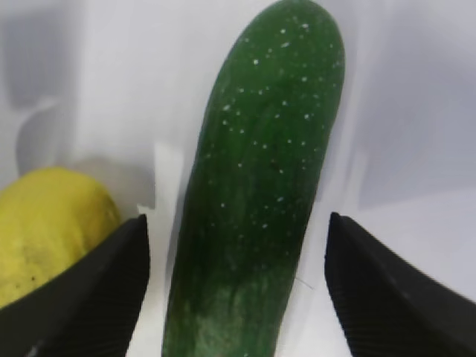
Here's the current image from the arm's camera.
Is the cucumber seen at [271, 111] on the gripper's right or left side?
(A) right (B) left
A
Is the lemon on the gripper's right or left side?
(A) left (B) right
A
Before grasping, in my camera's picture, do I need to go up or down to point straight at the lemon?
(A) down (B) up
B
